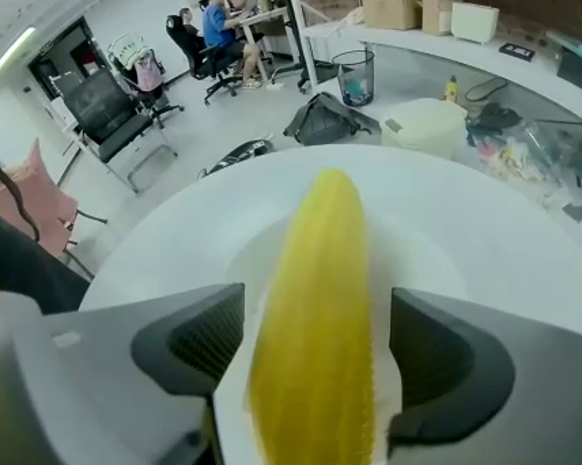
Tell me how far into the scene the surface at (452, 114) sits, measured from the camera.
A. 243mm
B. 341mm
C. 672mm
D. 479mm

D

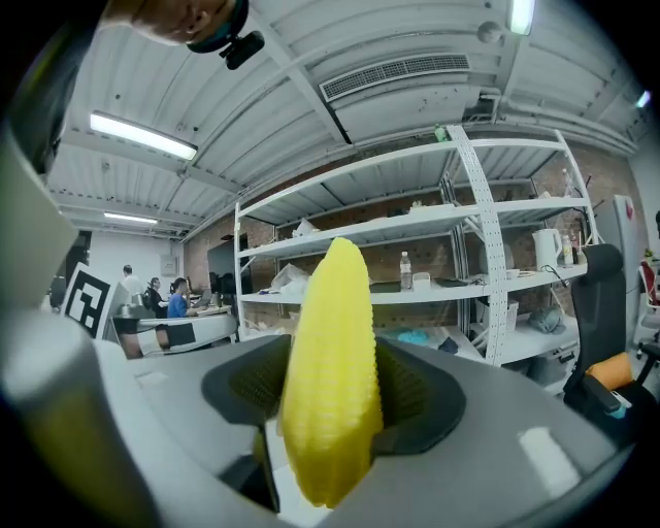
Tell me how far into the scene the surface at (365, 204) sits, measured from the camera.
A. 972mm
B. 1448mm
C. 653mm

B

